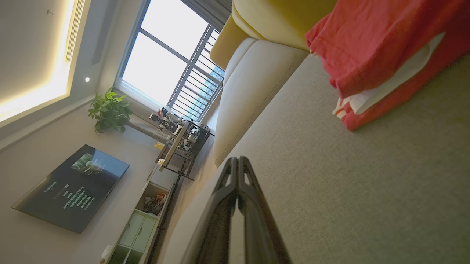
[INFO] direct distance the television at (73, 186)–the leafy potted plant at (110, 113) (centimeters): 147
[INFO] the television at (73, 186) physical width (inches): 30
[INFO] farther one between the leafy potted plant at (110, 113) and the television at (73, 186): leafy potted plant
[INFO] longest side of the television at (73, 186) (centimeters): 116
